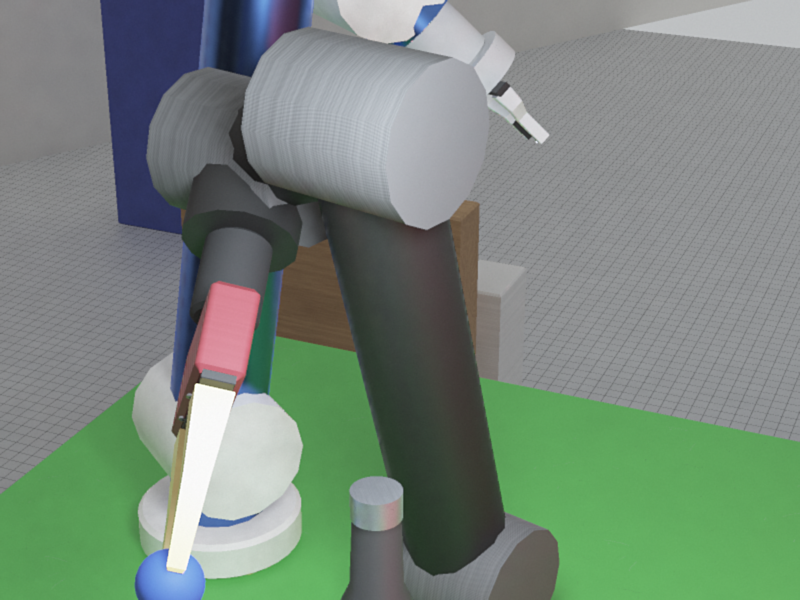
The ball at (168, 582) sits 83.9 cm from the camera.
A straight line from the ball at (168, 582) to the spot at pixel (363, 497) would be 11.9 cm long.
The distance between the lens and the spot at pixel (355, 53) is 86.1 cm.
